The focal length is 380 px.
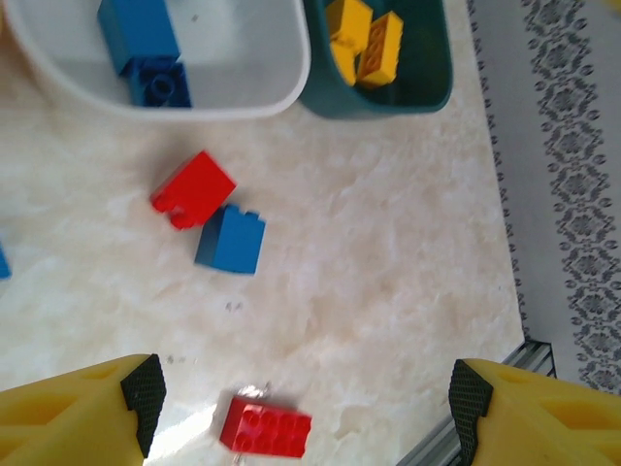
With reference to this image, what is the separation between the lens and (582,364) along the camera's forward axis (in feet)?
1.92

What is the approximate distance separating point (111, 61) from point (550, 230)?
0.61 meters

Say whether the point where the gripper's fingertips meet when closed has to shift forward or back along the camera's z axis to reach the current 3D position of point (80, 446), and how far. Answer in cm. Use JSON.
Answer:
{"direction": "back", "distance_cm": 3.2}

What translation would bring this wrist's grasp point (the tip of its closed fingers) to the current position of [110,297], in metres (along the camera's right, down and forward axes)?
(-0.119, 0.003, 0.138)

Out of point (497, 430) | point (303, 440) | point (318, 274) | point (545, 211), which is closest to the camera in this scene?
point (497, 430)

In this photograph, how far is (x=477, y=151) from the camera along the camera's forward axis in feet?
1.67

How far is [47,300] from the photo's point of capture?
0.696ft

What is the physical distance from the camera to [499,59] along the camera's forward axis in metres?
0.58

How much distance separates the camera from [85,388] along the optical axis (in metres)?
0.07

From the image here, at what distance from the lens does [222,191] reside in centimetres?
24.7

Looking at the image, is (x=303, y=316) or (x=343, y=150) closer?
(x=303, y=316)

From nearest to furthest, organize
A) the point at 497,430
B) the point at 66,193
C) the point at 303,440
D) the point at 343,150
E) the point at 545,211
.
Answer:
the point at 497,430
the point at 66,193
the point at 303,440
the point at 343,150
the point at 545,211

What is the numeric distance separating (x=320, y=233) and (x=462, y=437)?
253 millimetres

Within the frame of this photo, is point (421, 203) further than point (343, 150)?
Yes

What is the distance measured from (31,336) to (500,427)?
9.11 inches

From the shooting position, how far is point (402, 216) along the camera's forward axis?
40.5 cm

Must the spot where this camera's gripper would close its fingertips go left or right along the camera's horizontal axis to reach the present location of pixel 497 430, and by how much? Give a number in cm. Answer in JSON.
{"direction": "right", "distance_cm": 3.7}

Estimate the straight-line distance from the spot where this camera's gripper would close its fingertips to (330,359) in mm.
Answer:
254

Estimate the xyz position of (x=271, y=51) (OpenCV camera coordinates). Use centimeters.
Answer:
(-2.4, -13.2, 27.3)

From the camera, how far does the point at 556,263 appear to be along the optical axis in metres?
0.58

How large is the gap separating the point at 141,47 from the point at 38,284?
0.480 ft

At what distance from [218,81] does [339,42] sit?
116 millimetres

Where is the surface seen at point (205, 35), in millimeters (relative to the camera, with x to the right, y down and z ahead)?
(-72, -146, 275)

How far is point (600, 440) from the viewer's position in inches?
2.26

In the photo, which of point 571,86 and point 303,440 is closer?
point 303,440

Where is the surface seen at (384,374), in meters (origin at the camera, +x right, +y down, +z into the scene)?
(0.080, 0.136, 0.376)

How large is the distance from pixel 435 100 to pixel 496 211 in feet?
0.82
